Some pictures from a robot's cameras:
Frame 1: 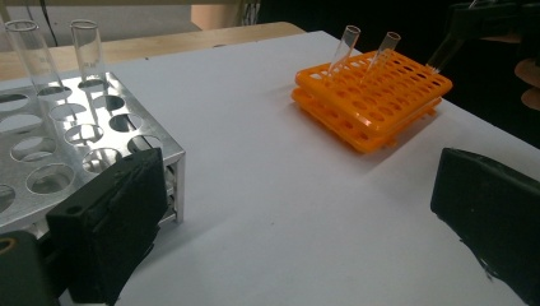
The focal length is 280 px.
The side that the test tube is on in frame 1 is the left.
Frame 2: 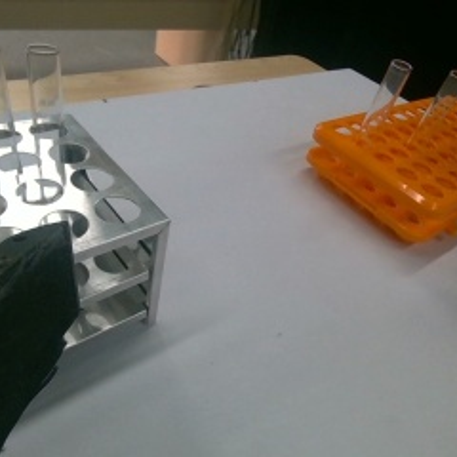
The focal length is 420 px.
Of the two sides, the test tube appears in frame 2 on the left.
